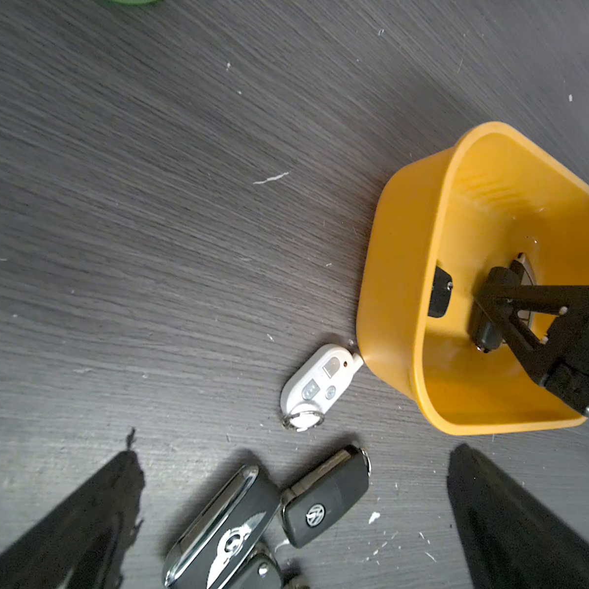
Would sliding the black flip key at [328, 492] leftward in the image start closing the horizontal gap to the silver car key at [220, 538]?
yes
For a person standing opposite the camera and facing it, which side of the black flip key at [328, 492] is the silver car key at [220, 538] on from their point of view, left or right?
right
